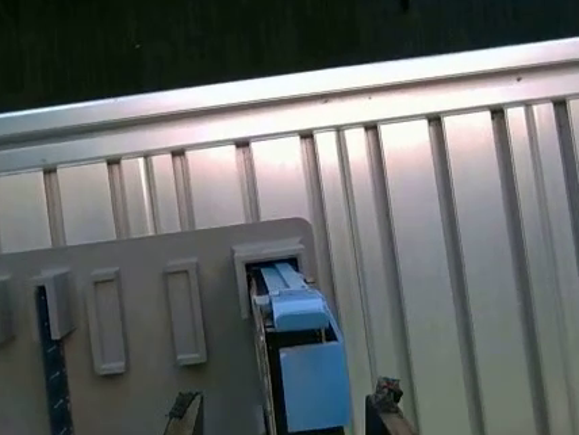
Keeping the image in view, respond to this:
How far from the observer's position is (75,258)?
309mm

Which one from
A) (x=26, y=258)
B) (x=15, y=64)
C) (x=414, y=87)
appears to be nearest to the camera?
(x=26, y=258)

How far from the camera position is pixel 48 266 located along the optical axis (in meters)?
0.308

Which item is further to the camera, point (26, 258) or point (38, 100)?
point (38, 100)

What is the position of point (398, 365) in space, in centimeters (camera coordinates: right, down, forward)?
(6.6, 8.9, 33.6)

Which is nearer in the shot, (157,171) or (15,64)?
(157,171)

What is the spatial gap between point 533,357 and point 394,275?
0.099m

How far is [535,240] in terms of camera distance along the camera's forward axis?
0.339 meters

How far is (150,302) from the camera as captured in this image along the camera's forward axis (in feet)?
1.023

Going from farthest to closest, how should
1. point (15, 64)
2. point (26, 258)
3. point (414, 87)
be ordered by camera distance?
point (15, 64) → point (414, 87) → point (26, 258)

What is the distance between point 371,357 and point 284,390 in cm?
17.5

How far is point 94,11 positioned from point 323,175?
3.171ft

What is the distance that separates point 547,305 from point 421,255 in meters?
0.084

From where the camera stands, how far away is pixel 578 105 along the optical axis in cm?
33.9

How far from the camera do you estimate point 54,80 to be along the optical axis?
3.562 feet

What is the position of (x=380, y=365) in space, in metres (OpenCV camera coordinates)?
(0.055, 0.089, 0.335)

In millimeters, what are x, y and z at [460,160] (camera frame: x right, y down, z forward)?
(105, -35, 335)

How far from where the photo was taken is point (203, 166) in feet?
1.055

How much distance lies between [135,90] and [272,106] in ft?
2.830

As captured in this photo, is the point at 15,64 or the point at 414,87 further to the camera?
the point at 15,64

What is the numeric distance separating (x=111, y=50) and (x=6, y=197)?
2.876 ft

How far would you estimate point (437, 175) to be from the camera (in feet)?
1.104

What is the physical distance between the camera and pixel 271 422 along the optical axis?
0.585 feet
